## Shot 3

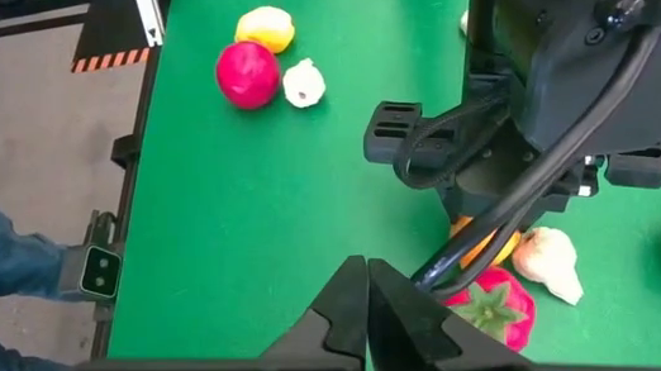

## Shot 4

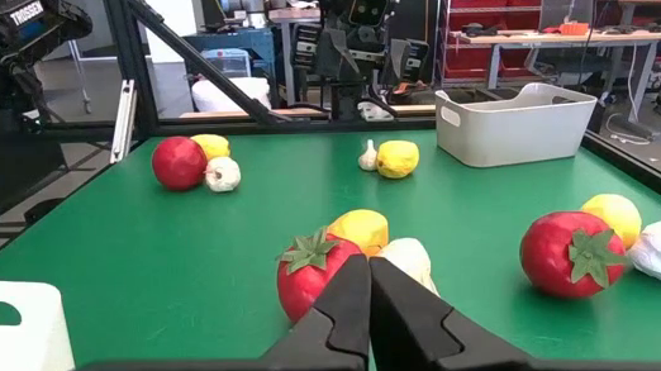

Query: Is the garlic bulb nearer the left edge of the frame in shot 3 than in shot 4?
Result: no
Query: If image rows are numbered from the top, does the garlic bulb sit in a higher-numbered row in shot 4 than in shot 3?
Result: no
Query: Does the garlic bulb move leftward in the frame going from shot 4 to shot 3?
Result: no
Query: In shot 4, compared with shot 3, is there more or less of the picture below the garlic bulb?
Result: more
